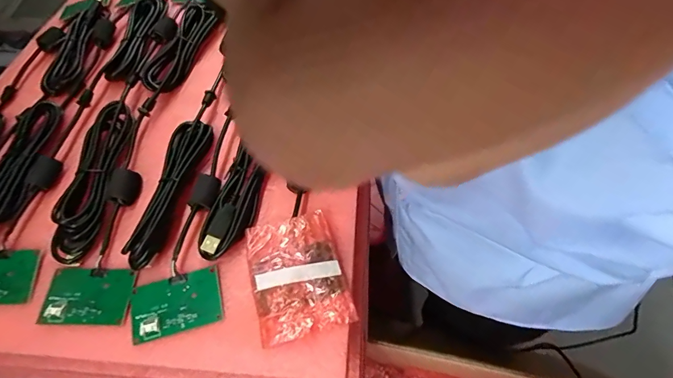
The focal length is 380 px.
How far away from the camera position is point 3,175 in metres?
0.352

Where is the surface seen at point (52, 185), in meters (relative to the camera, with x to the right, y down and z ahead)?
(-0.266, -0.003, 0.357)

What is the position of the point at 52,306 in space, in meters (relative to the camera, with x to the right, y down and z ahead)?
(-0.227, 0.094, 0.304)

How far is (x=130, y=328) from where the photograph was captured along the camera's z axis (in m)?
0.298

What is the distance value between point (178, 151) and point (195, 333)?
164 millimetres

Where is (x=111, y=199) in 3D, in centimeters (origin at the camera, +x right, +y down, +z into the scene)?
(-20.1, 0.9, 34.0)

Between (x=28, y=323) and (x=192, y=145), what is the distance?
0.194m

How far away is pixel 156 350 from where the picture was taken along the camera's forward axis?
11.53 inches

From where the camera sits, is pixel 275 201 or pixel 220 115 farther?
pixel 220 115

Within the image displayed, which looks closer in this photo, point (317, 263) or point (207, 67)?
point (317, 263)

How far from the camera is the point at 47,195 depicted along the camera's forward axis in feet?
1.150

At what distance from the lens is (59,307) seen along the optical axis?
0.303 meters

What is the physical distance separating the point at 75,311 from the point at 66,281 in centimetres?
2.9

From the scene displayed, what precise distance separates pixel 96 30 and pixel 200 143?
25.3cm

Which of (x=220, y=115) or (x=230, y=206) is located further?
(x=220, y=115)

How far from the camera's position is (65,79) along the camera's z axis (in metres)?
0.423

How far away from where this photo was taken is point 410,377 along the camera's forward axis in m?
0.663

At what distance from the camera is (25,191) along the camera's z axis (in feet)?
1.138

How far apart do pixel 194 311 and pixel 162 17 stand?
0.376 meters

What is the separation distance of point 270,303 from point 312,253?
0.163 feet

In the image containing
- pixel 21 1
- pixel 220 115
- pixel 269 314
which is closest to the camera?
pixel 269 314

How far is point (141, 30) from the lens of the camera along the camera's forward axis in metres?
0.459

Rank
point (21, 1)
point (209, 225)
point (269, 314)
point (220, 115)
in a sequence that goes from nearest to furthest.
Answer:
point (269, 314)
point (209, 225)
point (220, 115)
point (21, 1)
